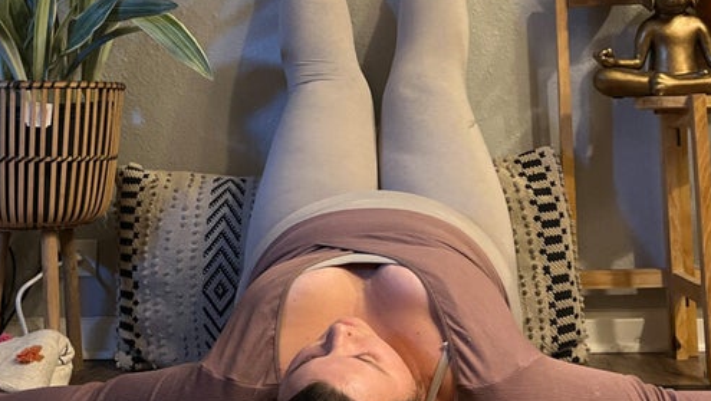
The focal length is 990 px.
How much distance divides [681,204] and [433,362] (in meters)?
1.10

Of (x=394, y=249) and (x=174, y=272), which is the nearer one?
(x=394, y=249)

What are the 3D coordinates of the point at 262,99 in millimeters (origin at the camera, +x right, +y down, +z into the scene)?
(-218, -235, 2332)

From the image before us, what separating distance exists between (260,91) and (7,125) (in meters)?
0.64

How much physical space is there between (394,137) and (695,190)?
63cm

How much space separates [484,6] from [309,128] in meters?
0.60

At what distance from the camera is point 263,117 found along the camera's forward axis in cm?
234

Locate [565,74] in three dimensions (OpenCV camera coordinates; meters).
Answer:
(0.46, -0.28, 2.15)

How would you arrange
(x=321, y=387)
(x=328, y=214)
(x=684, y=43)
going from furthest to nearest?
(x=684, y=43)
(x=328, y=214)
(x=321, y=387)

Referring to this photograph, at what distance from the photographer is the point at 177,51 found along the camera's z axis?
1.93 meters

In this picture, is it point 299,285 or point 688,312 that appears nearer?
point 299,285

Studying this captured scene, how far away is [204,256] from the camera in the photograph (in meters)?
2.13

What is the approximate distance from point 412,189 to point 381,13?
2.02 feet

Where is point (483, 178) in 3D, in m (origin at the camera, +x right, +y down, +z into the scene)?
(0.24, -0.04, 1.85)

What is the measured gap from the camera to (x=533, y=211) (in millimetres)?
2101

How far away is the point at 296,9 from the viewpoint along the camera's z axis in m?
2.12

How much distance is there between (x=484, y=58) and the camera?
228 centimetres

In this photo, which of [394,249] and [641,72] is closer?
[394,249]

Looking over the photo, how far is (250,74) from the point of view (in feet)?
7.67

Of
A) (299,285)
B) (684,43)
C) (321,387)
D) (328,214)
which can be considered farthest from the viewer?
(684,43)

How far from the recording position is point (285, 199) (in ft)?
5.87

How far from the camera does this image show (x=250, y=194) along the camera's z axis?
2192 mm

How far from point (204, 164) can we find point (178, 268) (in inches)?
12.7
